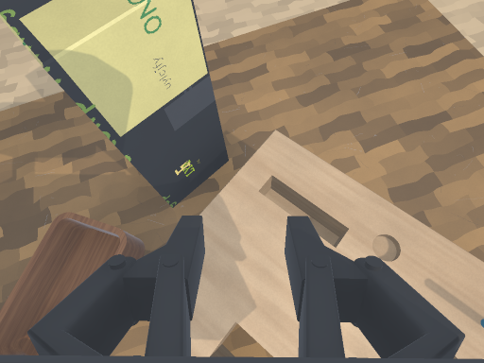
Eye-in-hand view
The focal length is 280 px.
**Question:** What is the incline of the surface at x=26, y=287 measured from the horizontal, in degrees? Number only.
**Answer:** 89

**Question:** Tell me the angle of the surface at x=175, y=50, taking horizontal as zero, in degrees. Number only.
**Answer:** 90

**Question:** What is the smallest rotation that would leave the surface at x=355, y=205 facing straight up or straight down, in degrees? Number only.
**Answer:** 0

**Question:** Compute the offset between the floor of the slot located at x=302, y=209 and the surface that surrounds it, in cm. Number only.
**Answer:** 2

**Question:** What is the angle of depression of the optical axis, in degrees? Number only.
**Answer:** 66

